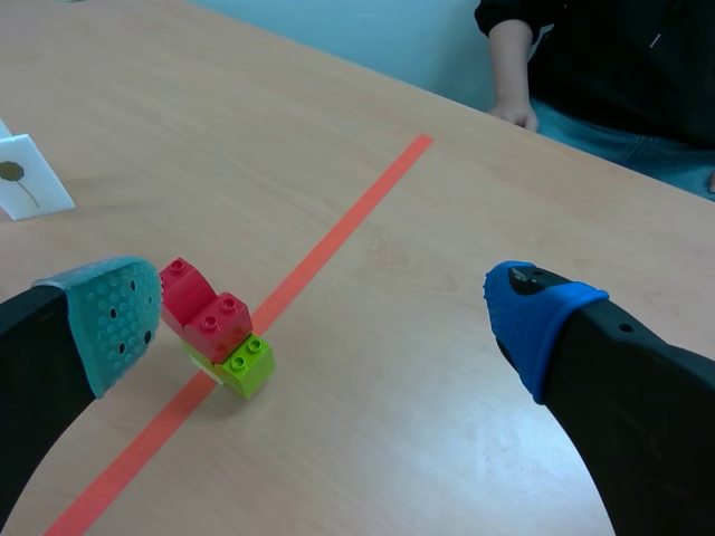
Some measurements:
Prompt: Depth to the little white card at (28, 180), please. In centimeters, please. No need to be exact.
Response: 41

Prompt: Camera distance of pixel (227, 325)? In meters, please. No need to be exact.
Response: 0.27

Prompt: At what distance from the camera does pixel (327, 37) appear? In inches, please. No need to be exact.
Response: 41

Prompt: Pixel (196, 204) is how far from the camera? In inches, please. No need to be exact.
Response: 18

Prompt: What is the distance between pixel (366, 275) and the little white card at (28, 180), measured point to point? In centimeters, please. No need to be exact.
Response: 33

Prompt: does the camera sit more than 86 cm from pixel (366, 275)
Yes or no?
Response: no

